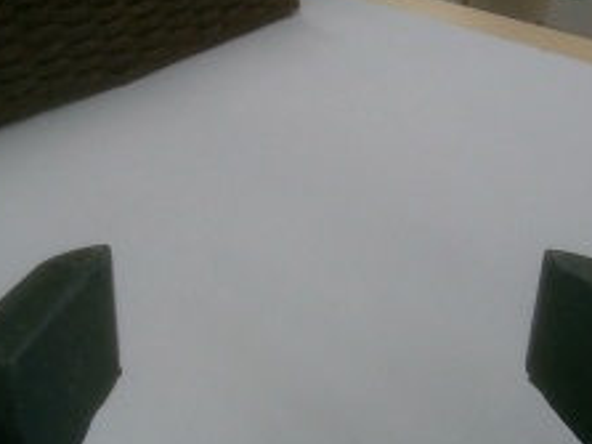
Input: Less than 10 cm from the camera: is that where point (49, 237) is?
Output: no
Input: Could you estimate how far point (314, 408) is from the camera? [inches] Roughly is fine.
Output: approx. 8 in
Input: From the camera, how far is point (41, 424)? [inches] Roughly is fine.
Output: approx. 3 in
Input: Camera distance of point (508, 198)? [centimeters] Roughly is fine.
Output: approx. 31 cm
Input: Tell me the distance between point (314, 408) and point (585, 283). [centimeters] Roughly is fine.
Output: approx. 14 cm
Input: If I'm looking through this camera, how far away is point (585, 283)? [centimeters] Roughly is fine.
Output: approx. 9 cm
